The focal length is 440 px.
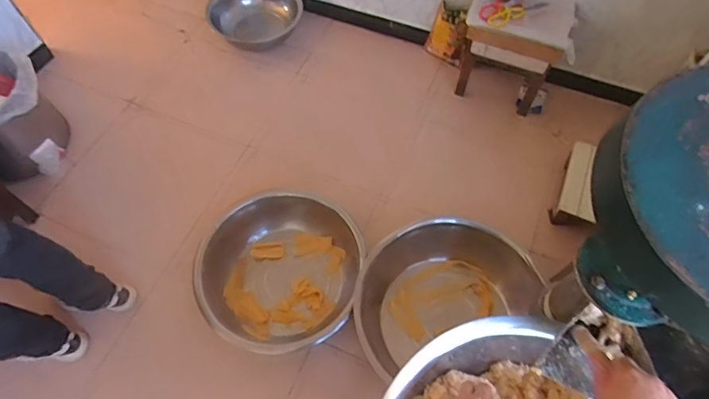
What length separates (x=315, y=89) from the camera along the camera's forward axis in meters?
2.04

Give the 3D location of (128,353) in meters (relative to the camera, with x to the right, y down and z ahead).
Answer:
(-0.720, 0.489, 1.408)

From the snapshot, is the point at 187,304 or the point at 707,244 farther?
the point at 187,304

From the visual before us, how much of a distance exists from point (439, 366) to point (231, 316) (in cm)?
85.4

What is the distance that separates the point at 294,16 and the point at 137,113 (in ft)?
2.69

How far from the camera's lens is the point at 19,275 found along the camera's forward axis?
1.11m

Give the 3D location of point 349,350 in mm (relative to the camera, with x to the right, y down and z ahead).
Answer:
(-17, 482, 1417)

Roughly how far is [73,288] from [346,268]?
2.649 ft

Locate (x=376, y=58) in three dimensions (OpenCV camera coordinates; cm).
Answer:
(9.8, -63.5, 199.2)

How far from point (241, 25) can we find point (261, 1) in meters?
0.15

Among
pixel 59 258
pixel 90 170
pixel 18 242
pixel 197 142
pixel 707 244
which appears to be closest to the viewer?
pixel 707 244

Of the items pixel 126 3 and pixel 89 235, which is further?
pixel 126 3

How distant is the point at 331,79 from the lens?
80.27 inches

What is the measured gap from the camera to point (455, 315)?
1451 mm

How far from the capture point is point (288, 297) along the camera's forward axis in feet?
4.81

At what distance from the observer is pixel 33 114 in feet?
5.25

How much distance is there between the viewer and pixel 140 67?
81.33 inches

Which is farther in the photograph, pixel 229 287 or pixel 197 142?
pixel 197 142

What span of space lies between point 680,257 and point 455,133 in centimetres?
168.4

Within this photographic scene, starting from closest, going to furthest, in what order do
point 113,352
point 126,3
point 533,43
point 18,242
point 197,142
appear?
point 18,242
point 113,352
point 533,43
point 197,142
point 126,3

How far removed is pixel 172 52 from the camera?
80.96 inches

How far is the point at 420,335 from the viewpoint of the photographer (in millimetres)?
1413

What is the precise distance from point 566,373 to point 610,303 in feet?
0.36
